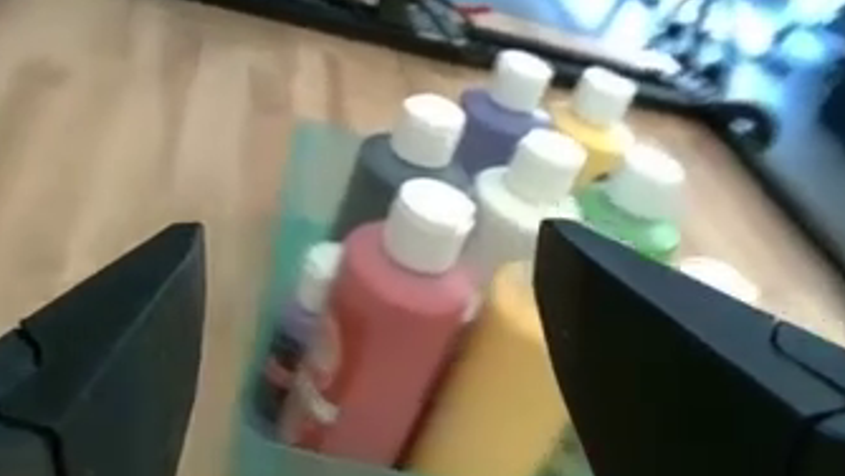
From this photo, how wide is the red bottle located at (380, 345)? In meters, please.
0.047
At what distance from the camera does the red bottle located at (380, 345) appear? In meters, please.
0.288
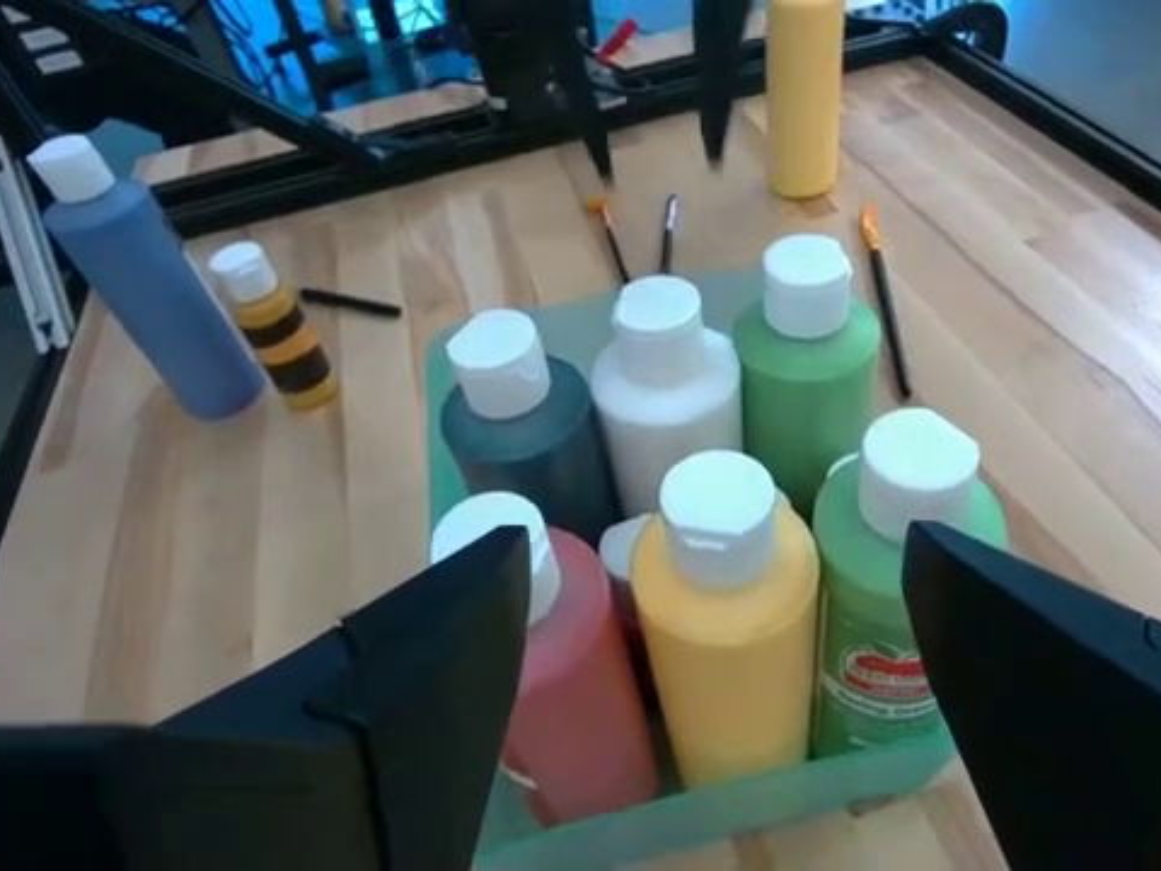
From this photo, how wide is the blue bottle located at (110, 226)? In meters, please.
0.045
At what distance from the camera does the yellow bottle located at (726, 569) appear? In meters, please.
0.185
